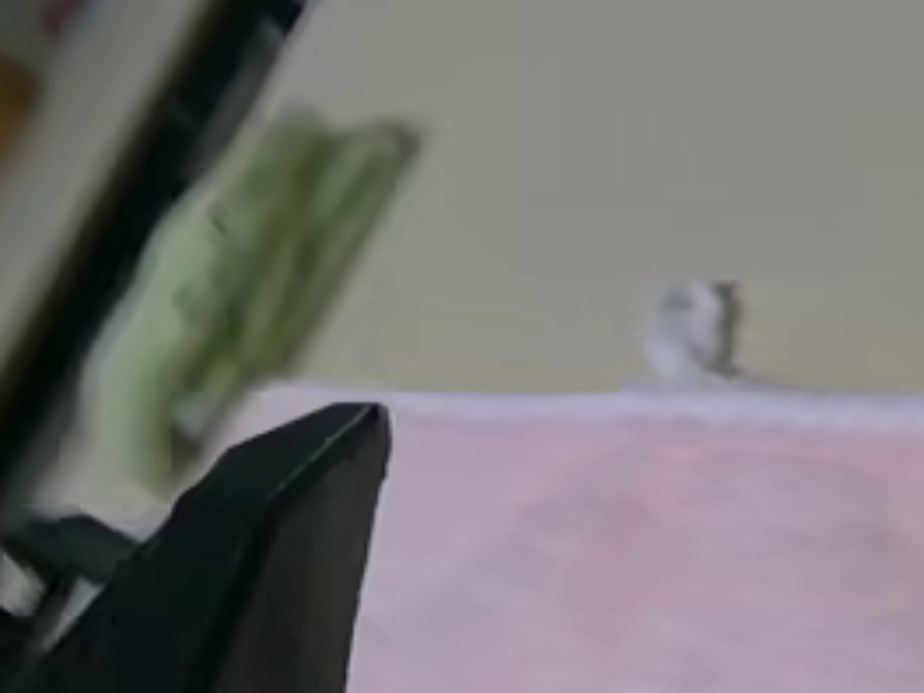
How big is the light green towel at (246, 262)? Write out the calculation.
True size ≈ 16.6 cm
Endpoints: (119, 474), (328, 126)
Apparent size = √((328 − 119)² + (474 − 126)²) = 406 px
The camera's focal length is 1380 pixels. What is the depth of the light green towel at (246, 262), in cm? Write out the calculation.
Distance from the camera = focal length × true size / apparent size = 1380 × 16.6 / 406 = 56.4 cm
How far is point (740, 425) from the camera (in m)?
0.298
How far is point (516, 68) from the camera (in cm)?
55.2
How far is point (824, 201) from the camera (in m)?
0.337
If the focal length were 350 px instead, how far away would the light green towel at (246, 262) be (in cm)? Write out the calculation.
Distance from the camera = focal length × true size / apparent size = 350 × 16.6 / 406 = 14.3 cm
